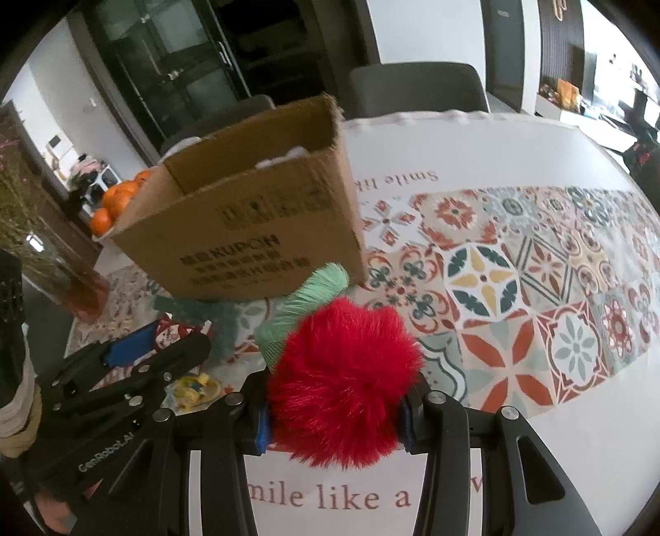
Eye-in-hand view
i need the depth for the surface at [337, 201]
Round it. roughly 16 centimetres
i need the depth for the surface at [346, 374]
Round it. roughly 8 centimetres
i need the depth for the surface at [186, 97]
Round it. roughly 101 centimetres
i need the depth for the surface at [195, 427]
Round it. roughly 6 centimetres
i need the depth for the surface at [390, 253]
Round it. roughly 27 centimetres
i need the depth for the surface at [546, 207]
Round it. roughly 25 centimetres
